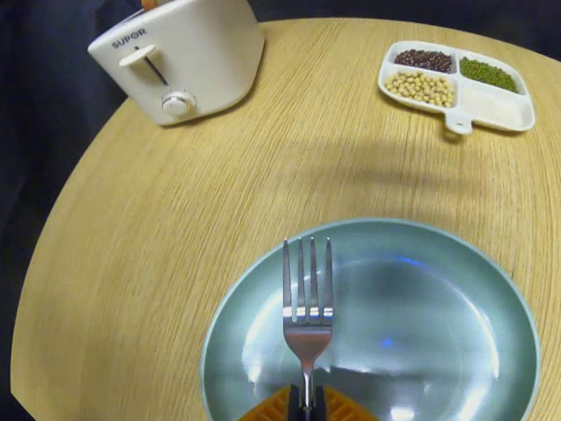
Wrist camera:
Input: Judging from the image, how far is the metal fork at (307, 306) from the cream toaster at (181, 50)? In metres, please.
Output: 0.271 m
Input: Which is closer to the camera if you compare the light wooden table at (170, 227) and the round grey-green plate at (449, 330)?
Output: The round grey-green plate
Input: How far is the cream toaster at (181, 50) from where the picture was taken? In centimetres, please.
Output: 23.7 cm
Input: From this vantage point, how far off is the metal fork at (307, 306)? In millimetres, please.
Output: 153 mm
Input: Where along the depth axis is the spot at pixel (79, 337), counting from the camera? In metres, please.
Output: 0.244 m
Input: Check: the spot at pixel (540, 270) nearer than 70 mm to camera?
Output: No
